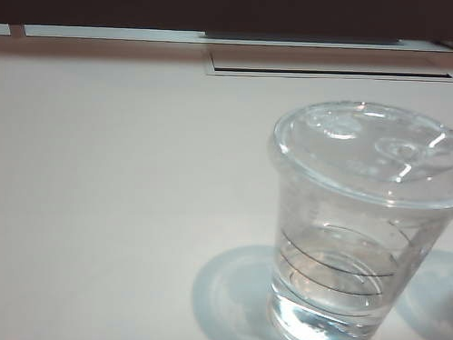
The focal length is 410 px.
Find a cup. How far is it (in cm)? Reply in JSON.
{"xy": [376, 177], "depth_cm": 17.3}
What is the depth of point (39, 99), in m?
0.50
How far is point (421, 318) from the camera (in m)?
0.27
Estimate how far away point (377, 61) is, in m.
0.69
